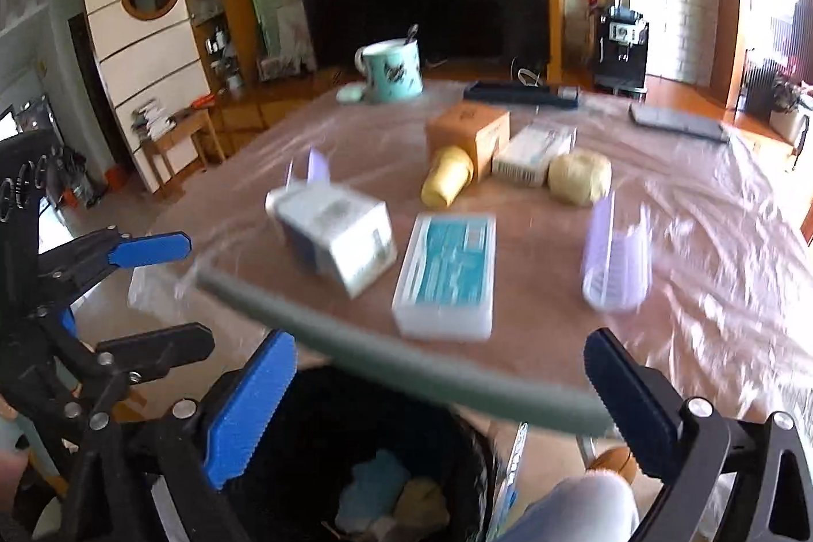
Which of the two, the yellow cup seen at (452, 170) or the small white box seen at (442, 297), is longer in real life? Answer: The small white box.
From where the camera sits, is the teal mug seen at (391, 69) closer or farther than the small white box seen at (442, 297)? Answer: Farther.
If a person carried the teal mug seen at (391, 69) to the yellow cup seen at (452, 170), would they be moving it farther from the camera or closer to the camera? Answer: Closer.
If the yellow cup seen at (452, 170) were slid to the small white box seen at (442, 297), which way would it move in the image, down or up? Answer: Down.
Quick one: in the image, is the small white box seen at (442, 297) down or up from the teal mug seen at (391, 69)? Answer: Down.
